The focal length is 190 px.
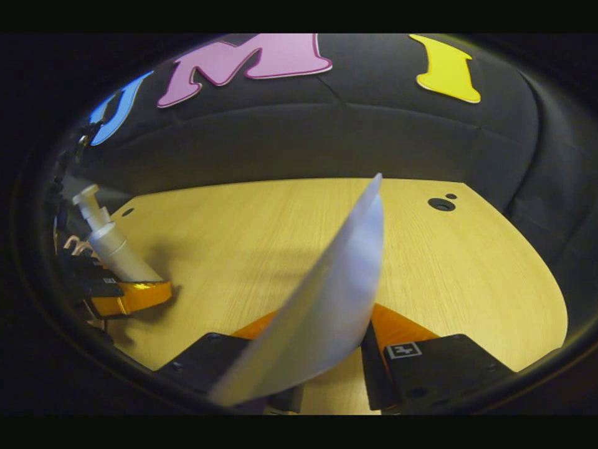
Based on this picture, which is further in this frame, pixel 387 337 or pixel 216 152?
pixel 216 152

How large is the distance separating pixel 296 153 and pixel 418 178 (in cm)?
32.0

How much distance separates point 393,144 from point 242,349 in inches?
18.18

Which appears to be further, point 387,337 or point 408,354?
point 387,337

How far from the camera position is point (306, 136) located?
37.5 centimetres

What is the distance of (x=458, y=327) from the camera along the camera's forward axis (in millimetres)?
106

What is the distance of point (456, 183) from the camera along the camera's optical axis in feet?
1.255

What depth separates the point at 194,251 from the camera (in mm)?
272

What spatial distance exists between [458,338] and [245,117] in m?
0.494

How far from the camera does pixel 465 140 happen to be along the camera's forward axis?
0.269m

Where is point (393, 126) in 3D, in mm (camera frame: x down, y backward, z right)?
(-252, -315, 189)

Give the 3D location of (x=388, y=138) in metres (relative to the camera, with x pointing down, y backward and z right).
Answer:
(-0.226, -0.341, 0.185)

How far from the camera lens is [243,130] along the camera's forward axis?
0.367 metres

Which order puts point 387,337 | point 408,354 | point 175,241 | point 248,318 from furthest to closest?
1. point 175,241
2. point 248,318
3. point 387,337
4. point 408,354

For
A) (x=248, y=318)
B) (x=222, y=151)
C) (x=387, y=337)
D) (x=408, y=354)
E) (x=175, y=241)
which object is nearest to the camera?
(x=408, y=354)

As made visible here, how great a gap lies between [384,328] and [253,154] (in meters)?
0.457

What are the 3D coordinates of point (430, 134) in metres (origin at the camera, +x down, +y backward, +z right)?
(-0.249, -0.299, 0.281)

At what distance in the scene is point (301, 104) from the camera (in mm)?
311

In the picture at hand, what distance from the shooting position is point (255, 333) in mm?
86

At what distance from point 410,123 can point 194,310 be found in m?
0.535

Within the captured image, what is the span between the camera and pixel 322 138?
372 mm

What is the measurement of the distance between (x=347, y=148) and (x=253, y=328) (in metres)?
0.414
